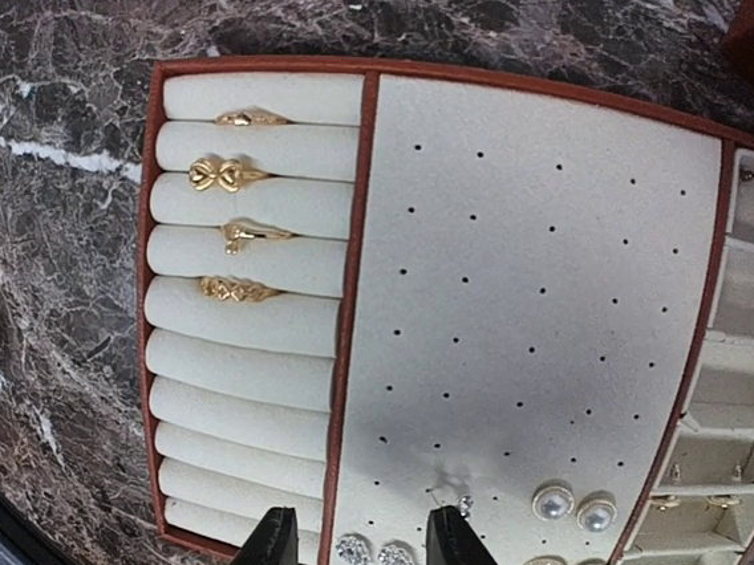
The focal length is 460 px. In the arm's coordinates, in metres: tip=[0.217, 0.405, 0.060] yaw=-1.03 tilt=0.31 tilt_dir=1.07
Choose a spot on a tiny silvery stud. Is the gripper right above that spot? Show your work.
Tiny silvery stud: at (394, 555)
Going straight down, the gripper lands at: (376, 474)
Offset right in the image ≈ 0.006 m
Offset up in the image ≈ -0.027 m
Image right, in the arm's axes = (cos(yaw), sin(yaw)) = (cos(-1.03), sin(-1.03)) = (0.515, -0.857)
Image up, in the arm's axes = (-sin(yaw), cos(yaw)) = (0.857, 0.515)
Move = offset right · image right + offset up · image up = 0.006 · (0.515, -0.857) + (-0.027) · (0.857, 0.515) = (-0.020, -0.019) m
Target = tip + move = (0.217, 0.405) + (-0.020, -0.019) = (0.197, 0.386) m
Distance to move = √((-0.020)² + (-0.019)²) = 0.028 m
Lined up (within 0.02 m)? 0.028 ≥ 0.02, so no
